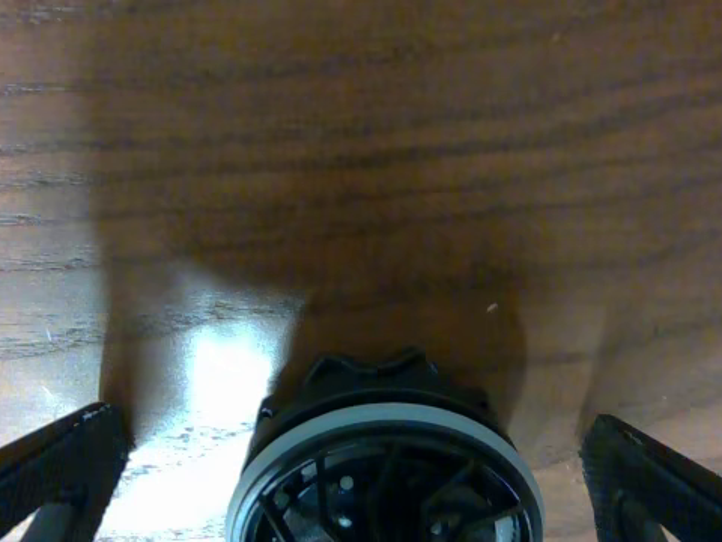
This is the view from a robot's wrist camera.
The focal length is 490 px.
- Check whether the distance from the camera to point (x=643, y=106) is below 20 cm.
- yes
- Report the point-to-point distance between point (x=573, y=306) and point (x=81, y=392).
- roughly 9.6 cm
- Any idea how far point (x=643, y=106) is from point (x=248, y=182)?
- roughly 6.5 cm
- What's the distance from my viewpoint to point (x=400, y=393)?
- roughly 8.4 cm
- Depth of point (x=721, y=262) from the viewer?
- roughly 8.9 cm
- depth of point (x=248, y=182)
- roughly 8.1 cm
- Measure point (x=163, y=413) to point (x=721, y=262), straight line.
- roughly 10.9 cm
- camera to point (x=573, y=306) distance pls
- roughly 9.1 cm
